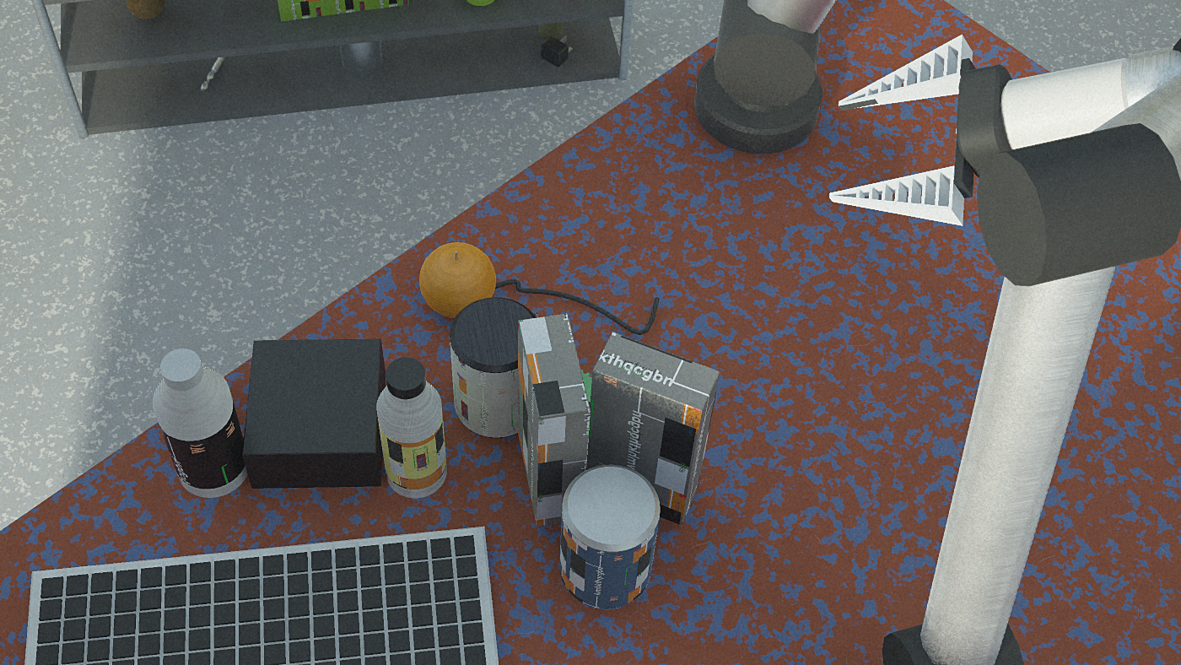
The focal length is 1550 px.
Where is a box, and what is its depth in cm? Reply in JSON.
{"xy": [652, 419], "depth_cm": 117.0}
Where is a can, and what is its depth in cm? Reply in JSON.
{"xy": [608, 536], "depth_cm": 115.1}
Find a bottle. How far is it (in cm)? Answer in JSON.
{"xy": [412, 430], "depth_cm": 120.0}
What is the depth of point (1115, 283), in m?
1.441
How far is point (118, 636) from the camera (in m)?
1.194
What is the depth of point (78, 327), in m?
2.226
